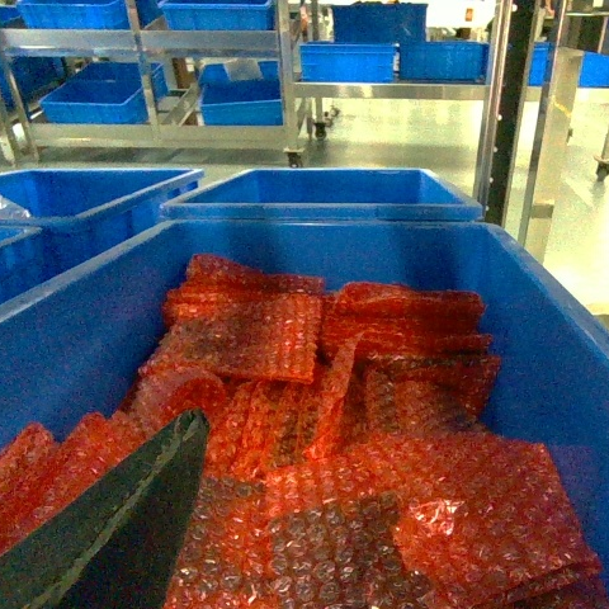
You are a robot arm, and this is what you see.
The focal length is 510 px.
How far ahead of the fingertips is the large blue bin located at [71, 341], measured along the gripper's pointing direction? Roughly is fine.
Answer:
I'd say 21 cm.
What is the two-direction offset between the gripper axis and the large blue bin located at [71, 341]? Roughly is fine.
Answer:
The gripper should go 21 cm to the left and 12 cm down.
